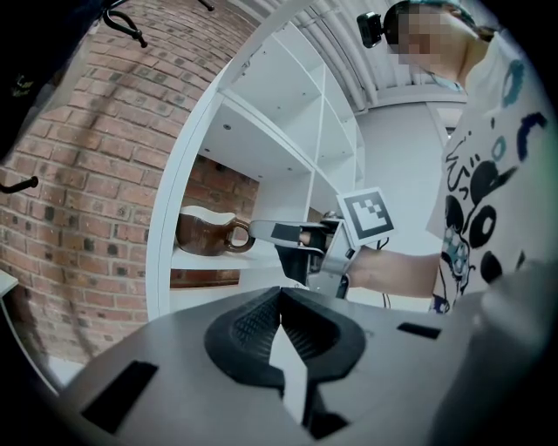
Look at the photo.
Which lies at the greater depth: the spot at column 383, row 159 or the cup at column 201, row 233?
spot at column 383, row 159
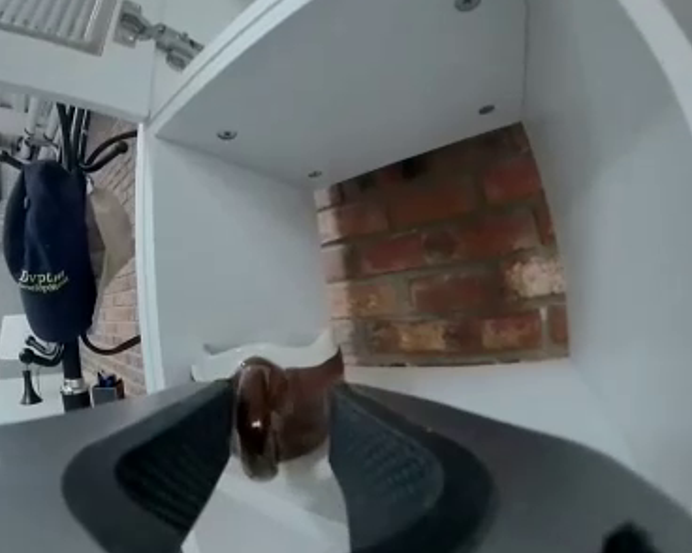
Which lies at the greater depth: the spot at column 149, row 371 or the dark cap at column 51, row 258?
dark cap at column 51, row 258
